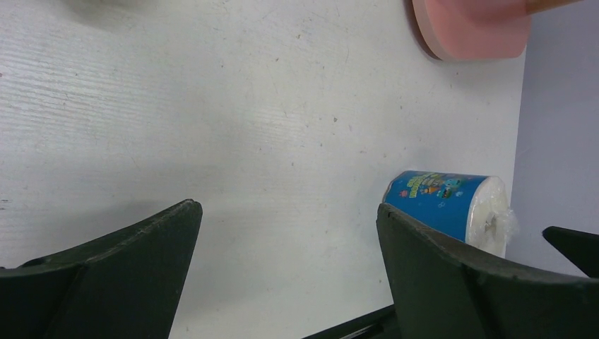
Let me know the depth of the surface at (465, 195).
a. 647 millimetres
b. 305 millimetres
b
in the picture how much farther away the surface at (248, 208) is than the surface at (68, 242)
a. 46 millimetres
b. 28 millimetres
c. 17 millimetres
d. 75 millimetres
d
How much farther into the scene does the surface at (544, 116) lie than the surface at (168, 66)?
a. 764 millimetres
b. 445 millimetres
b
